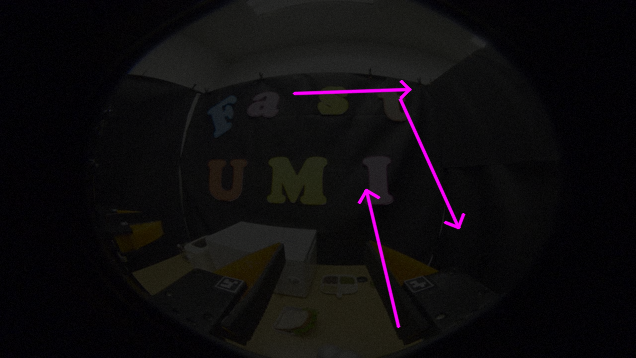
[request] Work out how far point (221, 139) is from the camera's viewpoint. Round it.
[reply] The estimated depth of point (221, 139) from the camera is 91 centimetres.
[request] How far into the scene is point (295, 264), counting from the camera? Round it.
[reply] Point (295, 264) lies at roughly 44 centimetres from the camera.
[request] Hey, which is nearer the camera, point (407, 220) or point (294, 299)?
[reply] Comparing point (407, 220) with point (294, 299), the nearer to the camera is point (294, 299).
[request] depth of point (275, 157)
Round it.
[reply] The estimated depth of point (275, 157) from the camera is 92 centimetres.
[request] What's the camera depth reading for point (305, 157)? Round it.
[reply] The camera sees point (305, 157) at a depth of 91 centimetres.
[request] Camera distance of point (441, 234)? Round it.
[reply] Seen from the camera, point (441, 234) lies at a depth of 76 centimetres.
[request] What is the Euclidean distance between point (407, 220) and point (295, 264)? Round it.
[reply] The distance separating point (407, 220) and point (295, 264) is roughly 71 centimetres.
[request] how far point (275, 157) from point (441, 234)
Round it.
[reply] A string stretched from point (275, 157) to point (441, 234) would measure 120 centimetres.
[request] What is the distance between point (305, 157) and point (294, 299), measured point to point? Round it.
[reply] Point (305, 157) and point (294, 299) sit about 81 centimetres from each other.
